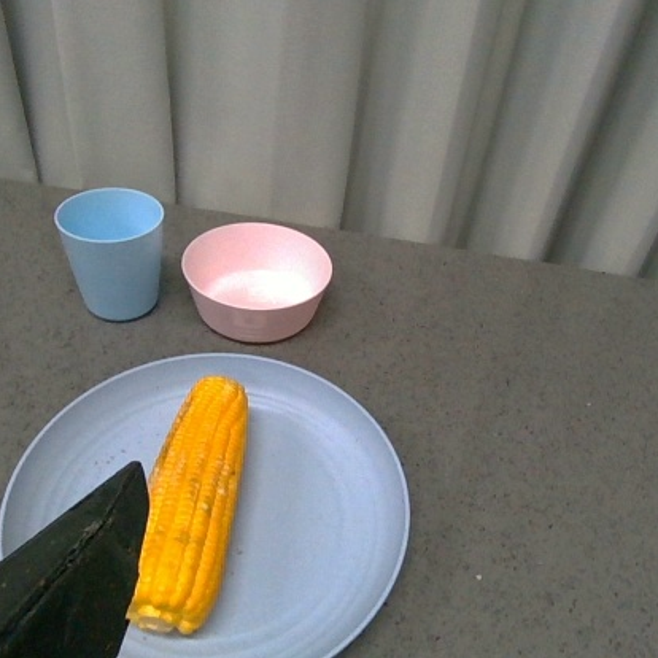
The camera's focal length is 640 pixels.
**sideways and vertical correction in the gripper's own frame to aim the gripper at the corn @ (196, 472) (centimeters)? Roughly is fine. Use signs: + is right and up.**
(-9, -16)

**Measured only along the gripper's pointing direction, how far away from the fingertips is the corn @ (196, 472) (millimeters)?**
178

